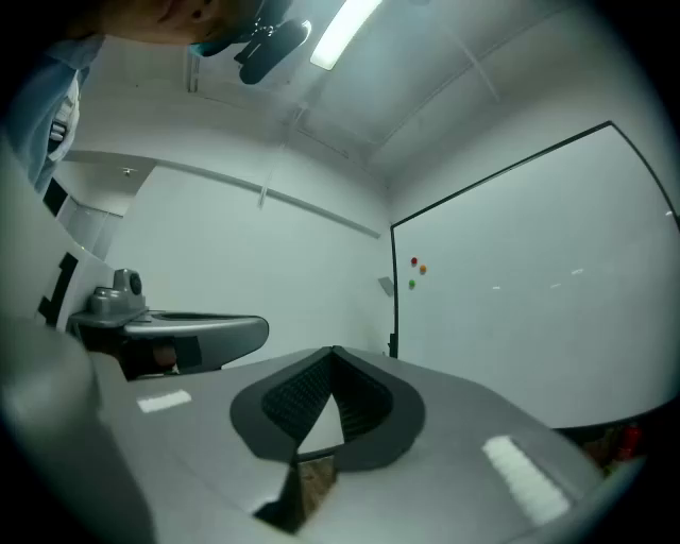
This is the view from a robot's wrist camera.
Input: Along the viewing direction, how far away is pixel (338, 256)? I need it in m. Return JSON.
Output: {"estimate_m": 1.39}
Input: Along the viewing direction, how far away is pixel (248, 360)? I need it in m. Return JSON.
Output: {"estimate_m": 0.83}
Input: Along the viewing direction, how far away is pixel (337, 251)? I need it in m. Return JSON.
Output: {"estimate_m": 1.40}
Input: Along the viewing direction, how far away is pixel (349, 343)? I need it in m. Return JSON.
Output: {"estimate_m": 1.22}
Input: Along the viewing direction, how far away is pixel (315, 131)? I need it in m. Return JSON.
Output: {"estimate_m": 1.56}
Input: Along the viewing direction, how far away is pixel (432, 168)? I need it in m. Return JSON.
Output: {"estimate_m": 1.41}
